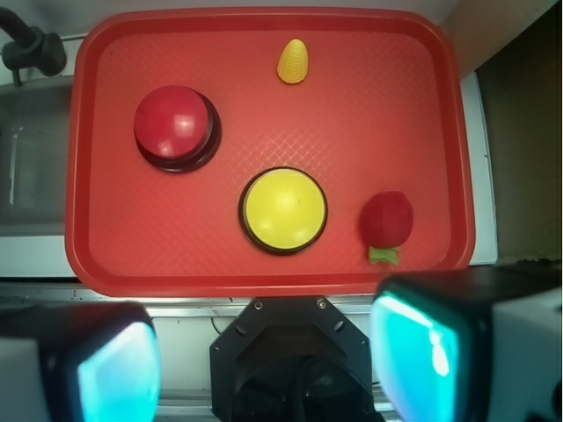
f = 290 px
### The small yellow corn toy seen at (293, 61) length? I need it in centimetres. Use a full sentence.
Measured along its longest side, the small yellow corn toy seen at (293, 61) is about 4.2 cm.

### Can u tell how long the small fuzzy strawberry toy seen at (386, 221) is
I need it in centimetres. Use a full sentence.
Tip to tip, the small fuzzy strawberry toy seen at (386, 221) measures about 7.1 cm.

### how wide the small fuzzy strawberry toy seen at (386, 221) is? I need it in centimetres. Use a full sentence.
To fit around the small fuzzy strawberry toy seen at (386, 221), the fingers should spread 4.7 cm.

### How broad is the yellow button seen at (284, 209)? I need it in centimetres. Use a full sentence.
The real-world width of the yellow button seen at (284, 209) is close to 8.0 cm.

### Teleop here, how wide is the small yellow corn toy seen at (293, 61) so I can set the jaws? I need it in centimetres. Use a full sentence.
A grasp on the small yellow corn toy seen at (293, 61) requires a jaw opening of about 2.9 cm.

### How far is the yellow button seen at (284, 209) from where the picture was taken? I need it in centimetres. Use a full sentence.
Relative to the camera, the yellow button seen at (284, 209) sits at a depth of 25.9 cm.

